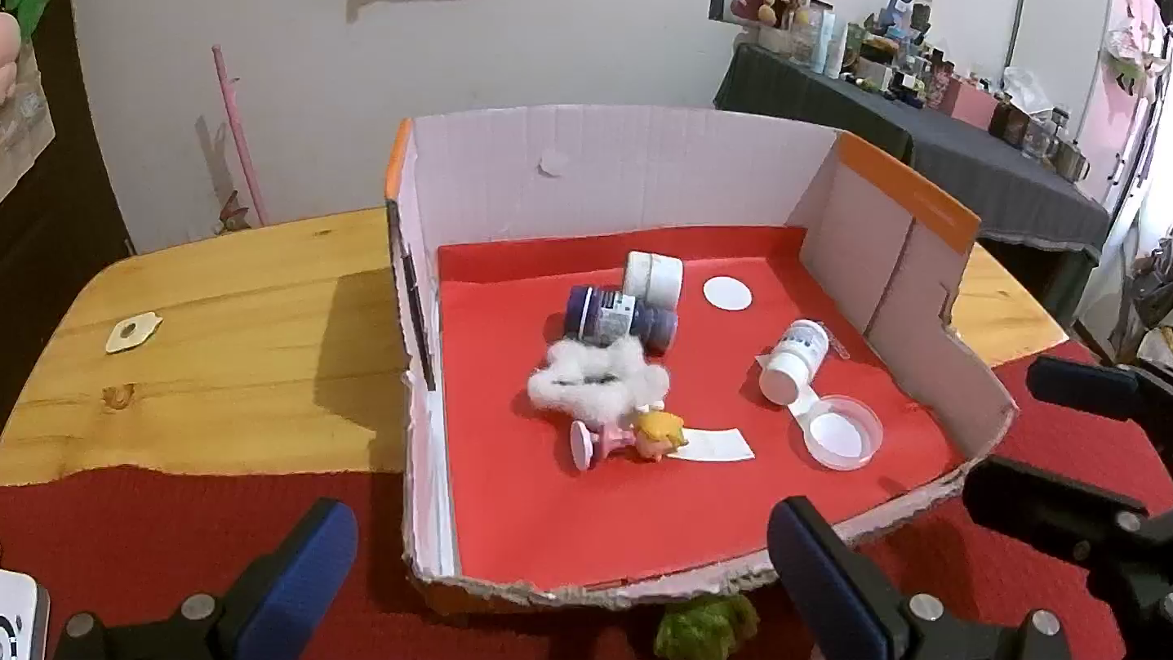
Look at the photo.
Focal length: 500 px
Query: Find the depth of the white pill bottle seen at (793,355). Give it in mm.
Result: 237
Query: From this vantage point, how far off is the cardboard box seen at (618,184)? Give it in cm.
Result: 28.4
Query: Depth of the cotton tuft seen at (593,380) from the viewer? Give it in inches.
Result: 9.2
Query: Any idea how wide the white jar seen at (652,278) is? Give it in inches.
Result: 1.3
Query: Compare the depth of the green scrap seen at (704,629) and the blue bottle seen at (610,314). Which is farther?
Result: blue bottle
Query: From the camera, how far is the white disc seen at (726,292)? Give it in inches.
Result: 12.2
